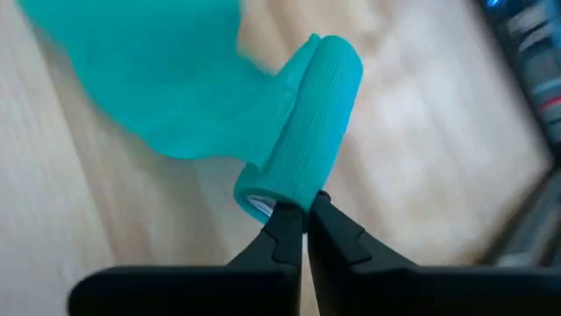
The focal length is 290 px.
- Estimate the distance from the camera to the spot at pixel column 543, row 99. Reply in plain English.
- I'd estimate 41.0 centimetres.
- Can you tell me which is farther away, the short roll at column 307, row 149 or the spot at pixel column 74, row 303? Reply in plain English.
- It's the short roll at column 307, row 149.
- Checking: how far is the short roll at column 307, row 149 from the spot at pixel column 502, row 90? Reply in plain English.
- Best guess: 37.9 centimetres.
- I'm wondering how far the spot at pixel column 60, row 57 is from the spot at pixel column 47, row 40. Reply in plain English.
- 0.9 centimetres
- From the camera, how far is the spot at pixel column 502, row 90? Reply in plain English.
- 35.5 centimetres or so.
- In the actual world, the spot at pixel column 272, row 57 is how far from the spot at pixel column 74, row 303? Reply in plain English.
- Somewhere around 17.2 centimetres.
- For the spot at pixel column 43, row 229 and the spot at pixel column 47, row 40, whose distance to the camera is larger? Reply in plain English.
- The spot at pixel column 47, row 40 is more distant.
